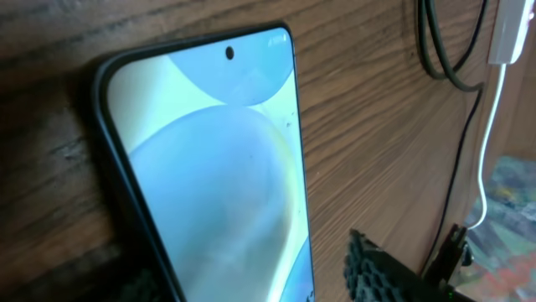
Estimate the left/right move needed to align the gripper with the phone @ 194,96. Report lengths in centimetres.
2.0 centimetres left
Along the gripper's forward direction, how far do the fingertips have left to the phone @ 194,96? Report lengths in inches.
Roughly 0.2 inches
